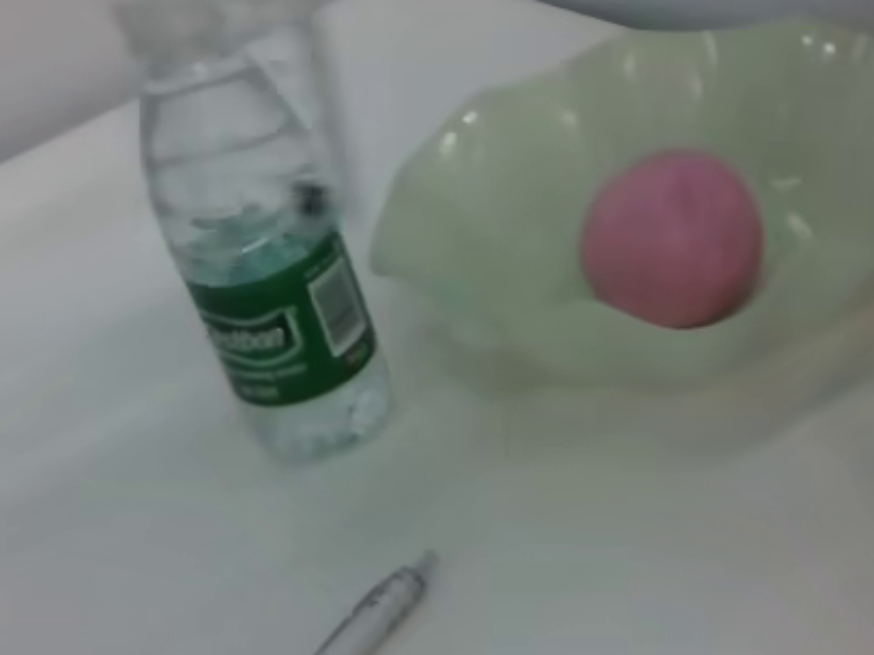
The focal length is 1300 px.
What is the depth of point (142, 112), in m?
0.43
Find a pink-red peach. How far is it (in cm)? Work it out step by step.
Pixel: (673, 239)
Edges: (580, 239), (763, 239)
Apparent size = 763 - 580 = 183 px
Actual size: about 6.4 cm
Depth = focal length * actual size / apparent size = 1300 * 6.4 / 183 = 45.5 cm
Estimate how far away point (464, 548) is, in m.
0.43
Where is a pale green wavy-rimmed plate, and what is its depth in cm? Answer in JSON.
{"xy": [862, 52], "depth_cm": 50.6}
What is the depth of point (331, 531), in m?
0.46
